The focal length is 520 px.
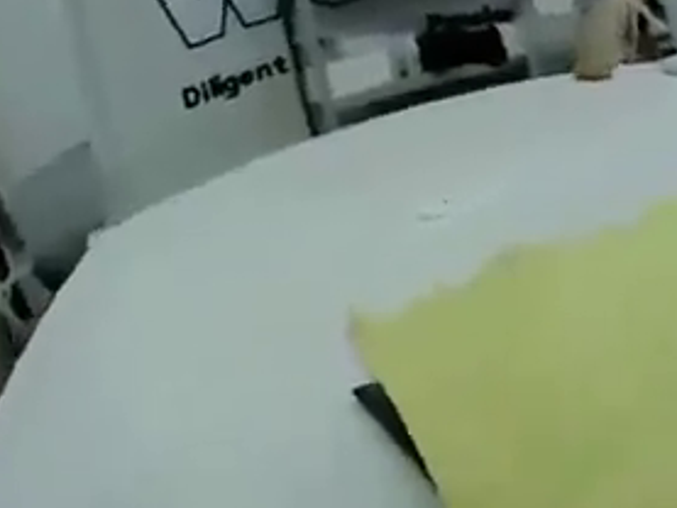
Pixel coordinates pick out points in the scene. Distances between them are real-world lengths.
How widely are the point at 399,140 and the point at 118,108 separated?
204.0 cm

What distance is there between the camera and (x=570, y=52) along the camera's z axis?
1.970m

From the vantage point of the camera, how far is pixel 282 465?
0.727ft

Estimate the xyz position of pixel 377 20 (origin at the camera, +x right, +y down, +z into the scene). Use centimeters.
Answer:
(12.1, -119.3, 247.7)

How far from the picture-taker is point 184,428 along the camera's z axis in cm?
27.5

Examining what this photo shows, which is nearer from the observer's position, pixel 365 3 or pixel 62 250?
pixel 62 250

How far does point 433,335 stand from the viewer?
26.3 cm

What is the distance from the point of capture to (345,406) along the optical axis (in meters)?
0.242

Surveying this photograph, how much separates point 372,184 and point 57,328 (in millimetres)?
400

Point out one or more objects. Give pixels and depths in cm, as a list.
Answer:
- pale yellow garment (673, 382): 17.3 cm
- white table (167, 433): 27.7 cm
- template (389, 418): 22.0 cm

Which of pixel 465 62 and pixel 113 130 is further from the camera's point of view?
pixel 113 130

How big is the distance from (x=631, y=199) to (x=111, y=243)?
2.567ft

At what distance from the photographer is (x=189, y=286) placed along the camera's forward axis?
1.562ft

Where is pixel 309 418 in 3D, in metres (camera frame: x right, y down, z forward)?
(-0.016, 0.078, 0.244)

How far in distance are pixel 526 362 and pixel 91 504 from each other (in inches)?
9.68

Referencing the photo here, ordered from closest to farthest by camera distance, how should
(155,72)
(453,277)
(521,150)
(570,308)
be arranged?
(570,308) < (453,277) < (521,150) < (155,72)

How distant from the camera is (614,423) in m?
0.165

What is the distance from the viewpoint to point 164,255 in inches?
24.03
